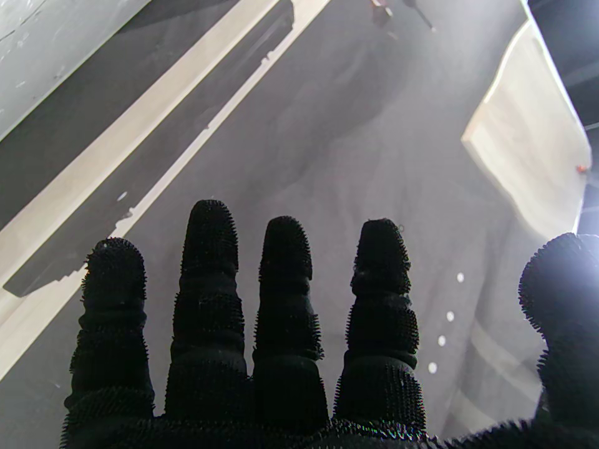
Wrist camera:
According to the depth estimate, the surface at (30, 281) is 354 mm from the camera.
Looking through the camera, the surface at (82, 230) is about 388 mm away.
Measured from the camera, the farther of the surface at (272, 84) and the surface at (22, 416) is the surface at (272, 84).
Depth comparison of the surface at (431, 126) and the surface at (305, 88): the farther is the surface at (431, 126).
